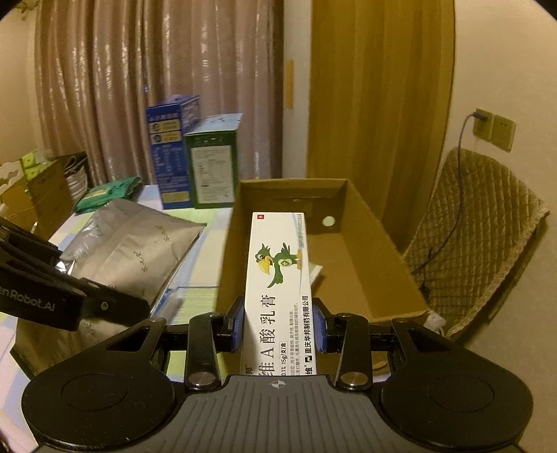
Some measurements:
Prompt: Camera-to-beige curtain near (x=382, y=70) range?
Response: 0.619 meters

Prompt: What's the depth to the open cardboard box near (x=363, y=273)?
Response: 0.424 meters

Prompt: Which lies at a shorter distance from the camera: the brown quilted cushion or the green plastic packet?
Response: The brown quilted cushion

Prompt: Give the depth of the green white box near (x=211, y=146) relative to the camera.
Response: 0.568 meters

